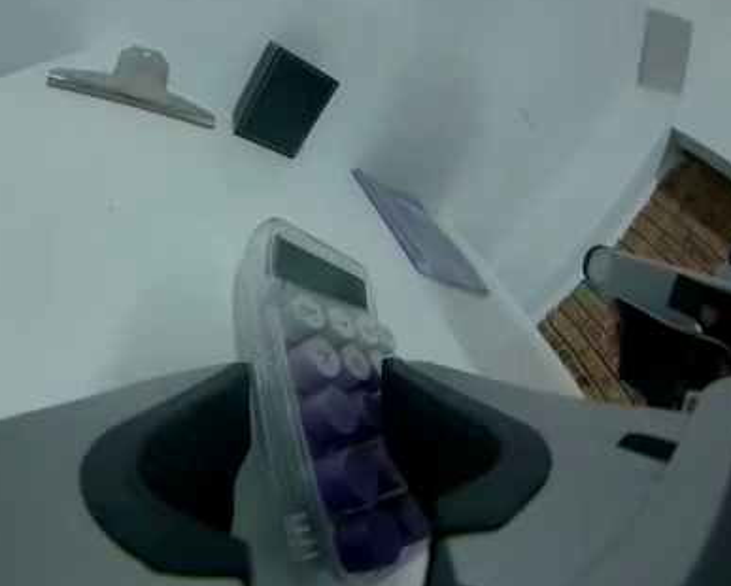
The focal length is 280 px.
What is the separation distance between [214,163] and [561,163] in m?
0.908

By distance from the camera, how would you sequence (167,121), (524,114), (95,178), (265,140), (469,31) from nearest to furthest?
(95,178)
(167,121)
(265,140)
(469,31)
(524,114)

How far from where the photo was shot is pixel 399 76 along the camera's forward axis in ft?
1.263

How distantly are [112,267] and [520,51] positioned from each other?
70.8 centimetres

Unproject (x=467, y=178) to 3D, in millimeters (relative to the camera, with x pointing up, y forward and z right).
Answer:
(255, 618, 244)

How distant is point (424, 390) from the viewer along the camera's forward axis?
0.086 m

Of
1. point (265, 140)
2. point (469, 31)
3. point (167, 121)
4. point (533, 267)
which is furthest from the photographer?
point (533, 267)

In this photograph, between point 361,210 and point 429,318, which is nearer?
point 429,318

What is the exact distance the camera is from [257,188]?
0.842ft

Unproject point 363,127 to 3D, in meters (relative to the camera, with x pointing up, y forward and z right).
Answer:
(0.282, 0.436, 0.004)

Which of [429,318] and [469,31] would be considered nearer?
[429,318]

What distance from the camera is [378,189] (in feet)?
1.581

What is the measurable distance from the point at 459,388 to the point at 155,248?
172mm

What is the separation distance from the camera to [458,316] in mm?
358

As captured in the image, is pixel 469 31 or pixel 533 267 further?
pixel 533 267

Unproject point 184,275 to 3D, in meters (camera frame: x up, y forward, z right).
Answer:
(0.007, 0.149, -0.107)

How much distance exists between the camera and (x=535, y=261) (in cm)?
86.1

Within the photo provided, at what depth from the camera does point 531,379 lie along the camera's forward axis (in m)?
0.390

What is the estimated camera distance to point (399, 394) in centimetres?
9.5

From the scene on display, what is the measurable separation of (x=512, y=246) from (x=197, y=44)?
0.989 metres

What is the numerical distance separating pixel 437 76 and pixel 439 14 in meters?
0.107

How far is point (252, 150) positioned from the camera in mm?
297

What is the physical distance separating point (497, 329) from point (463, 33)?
0.489 meters
